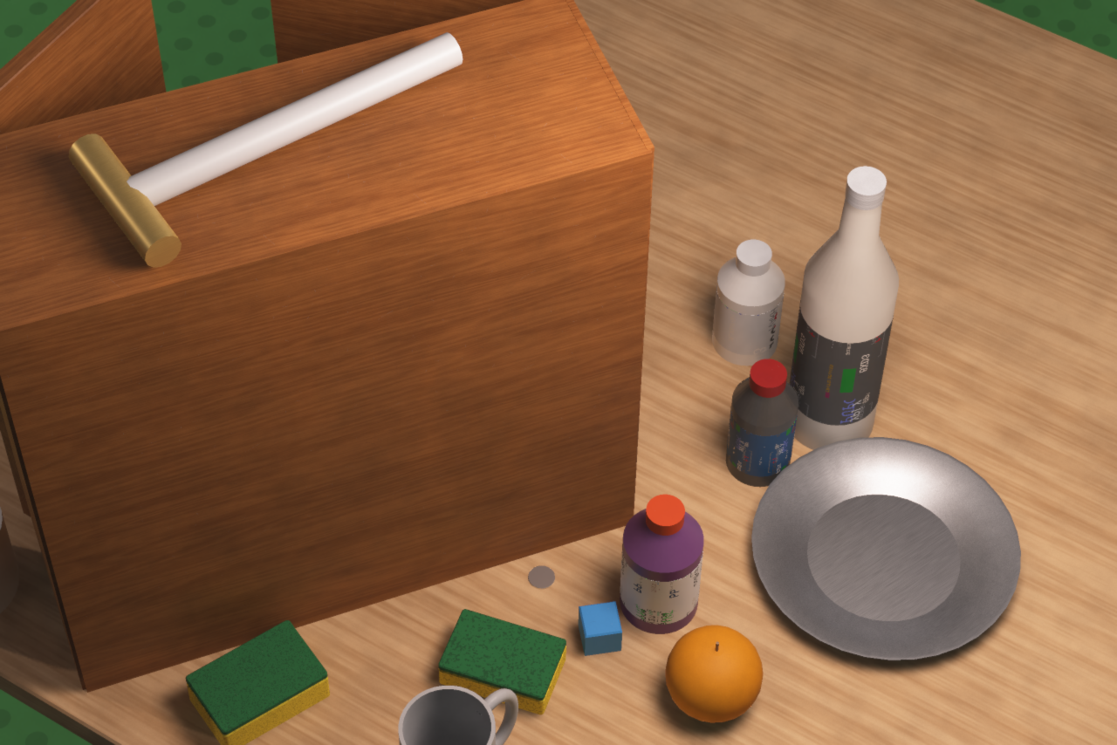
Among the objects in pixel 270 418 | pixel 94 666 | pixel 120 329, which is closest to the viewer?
pixel 120 329

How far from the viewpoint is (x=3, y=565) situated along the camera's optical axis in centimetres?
197.6

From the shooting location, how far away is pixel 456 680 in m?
1.95

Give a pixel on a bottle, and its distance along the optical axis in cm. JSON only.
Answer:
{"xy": [661, 566], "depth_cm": 192.6}

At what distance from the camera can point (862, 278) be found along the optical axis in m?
1.95

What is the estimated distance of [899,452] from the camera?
2090 millimetres

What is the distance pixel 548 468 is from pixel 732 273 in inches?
10.56

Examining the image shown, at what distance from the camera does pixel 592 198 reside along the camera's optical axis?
1724 mm

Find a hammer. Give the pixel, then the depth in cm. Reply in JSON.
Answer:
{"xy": [243, 146], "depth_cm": 168.0}

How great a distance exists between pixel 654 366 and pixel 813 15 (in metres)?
0.47

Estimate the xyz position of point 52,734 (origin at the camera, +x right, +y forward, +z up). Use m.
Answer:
(-0.610, 2.997, -0.436)

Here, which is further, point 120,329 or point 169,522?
point 169,522

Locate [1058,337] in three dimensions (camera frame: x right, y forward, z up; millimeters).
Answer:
(441, 2191, 31)

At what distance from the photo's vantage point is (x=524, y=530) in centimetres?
201.3

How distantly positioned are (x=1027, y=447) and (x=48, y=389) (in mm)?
868

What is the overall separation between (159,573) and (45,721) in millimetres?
1209

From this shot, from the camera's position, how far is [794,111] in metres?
2.36

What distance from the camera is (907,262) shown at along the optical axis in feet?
7.36

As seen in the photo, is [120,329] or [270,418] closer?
[120,329]
